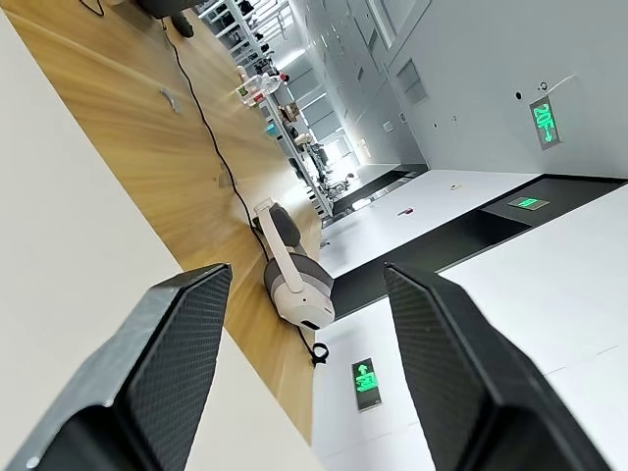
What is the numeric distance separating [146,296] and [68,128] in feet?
1.02

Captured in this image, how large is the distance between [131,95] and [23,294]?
355 millimetres

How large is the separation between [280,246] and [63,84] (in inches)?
13.38

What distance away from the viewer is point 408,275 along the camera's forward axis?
0.08 meters

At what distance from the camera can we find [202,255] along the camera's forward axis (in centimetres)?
39.8

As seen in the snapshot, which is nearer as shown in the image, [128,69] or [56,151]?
[56,151]

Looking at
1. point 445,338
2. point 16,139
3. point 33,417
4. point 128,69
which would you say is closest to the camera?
point 445,338

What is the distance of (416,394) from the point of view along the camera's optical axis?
8.1 cm

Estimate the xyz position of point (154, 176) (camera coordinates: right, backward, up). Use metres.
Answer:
(-0.201, -0.382, 0.098)

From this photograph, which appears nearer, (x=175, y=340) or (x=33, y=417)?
(x=175, y=340)

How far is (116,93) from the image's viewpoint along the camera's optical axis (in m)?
0.39

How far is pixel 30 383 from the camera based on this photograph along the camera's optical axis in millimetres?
167

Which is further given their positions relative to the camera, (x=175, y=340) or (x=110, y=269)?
(x=110, y=269)

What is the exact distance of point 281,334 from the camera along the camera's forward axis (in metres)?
0.50

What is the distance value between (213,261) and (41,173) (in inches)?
8.28

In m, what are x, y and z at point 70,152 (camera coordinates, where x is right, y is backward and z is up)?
(-0.220, -0.271, 0.091)

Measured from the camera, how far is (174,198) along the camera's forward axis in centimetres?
40.0

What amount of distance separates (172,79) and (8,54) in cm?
38.4

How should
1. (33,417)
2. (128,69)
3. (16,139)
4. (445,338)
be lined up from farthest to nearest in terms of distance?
(128,69)
(16,139)
(33,417)
(445,338)

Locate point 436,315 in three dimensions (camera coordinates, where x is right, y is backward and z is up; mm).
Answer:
(28, -68, -14)

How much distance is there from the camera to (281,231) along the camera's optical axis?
0.58 meters

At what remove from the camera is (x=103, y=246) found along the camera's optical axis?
0.847ft

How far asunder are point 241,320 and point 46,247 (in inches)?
9.37
